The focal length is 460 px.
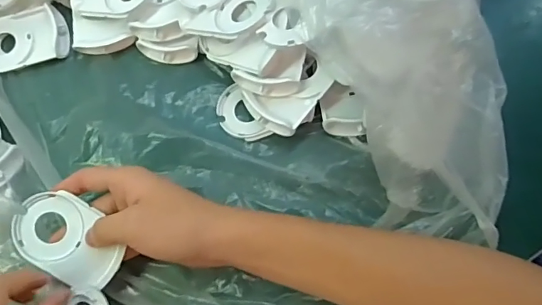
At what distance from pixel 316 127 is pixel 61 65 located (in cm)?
24.8

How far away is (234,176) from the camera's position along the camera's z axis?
1.296ft

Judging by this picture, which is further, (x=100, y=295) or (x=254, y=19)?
(x=254, y=19)

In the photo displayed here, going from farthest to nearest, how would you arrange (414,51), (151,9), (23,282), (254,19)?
(151,9)
(254,19)
(414,51)
(23,282)

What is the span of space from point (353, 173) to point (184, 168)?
0.14 m

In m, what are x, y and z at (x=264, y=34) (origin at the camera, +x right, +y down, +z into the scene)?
(-0.005, -0.093, 0.362)

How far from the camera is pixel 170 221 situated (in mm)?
308

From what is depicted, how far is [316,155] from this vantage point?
38.3 centimetres

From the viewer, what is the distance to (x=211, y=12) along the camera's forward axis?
1.280ft

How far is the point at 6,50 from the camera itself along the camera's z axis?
0.43 metres

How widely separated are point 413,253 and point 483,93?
4.94 inches

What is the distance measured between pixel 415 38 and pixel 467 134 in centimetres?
7.8

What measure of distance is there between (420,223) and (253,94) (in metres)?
0.17

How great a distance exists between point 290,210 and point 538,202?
243mm

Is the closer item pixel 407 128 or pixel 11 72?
pixel 407 128

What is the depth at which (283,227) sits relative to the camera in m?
0.31

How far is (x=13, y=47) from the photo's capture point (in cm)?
43.2

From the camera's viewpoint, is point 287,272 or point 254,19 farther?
point 254,19

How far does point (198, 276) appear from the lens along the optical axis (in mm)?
365

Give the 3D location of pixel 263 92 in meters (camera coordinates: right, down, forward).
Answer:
(-0.006, -0.050, 0.386)

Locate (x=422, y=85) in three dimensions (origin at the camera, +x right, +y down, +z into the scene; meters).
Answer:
(0.109, -0.048, 0.339)

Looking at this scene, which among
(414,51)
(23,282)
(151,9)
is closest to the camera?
(23,282)

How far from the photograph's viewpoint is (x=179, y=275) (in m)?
0.37
